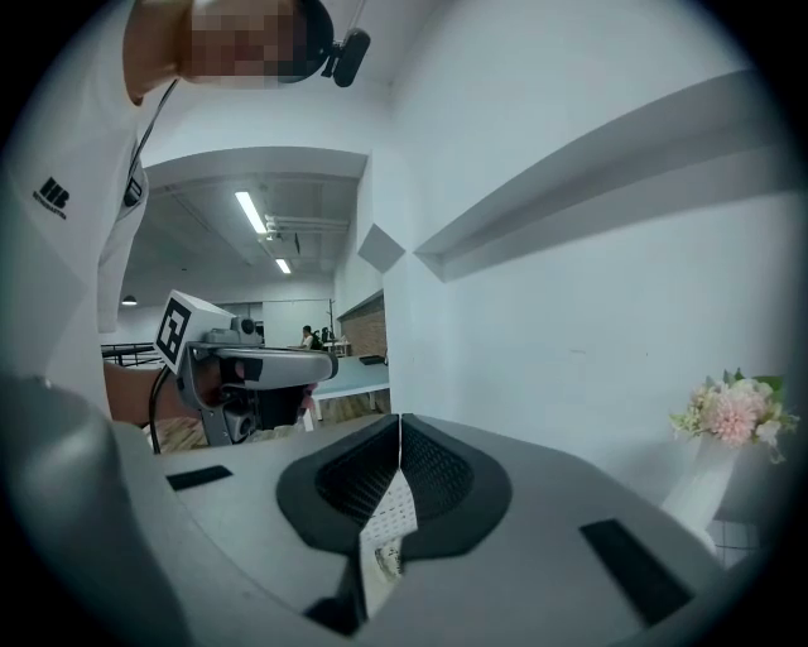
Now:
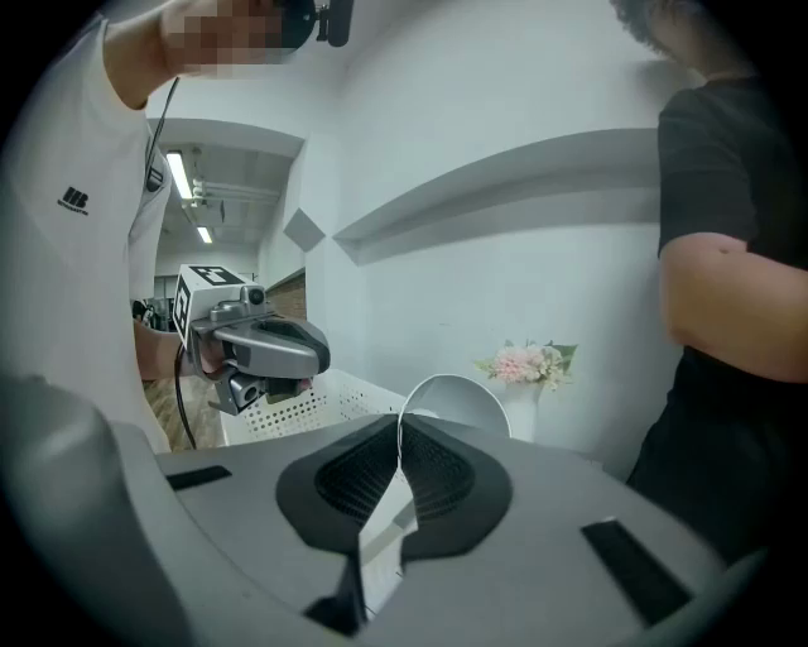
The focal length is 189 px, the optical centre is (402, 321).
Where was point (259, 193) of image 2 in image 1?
[329, 224]
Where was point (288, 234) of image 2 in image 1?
[363, 255]
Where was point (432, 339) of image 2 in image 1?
[553, 370]
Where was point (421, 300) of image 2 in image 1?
[535, 318]
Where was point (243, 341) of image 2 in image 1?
moved
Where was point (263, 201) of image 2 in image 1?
[334, 231]
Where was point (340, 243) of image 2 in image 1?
[422, 258]
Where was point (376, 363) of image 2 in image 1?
[470, 396]
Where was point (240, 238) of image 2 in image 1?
[316, 267]
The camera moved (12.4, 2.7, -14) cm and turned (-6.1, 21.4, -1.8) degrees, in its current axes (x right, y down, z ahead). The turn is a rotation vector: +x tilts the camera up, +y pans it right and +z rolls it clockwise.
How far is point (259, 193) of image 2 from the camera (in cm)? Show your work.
Same point in image 1: (329, 224)
Lens distortion: too large to triangulate
Depth by eye ≈ 251.7 cm
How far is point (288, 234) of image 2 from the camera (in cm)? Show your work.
Same point in image 1: (363, 255)
Lens distortion: too large to triangulate
Depth by eye ≈ 113.5 cm
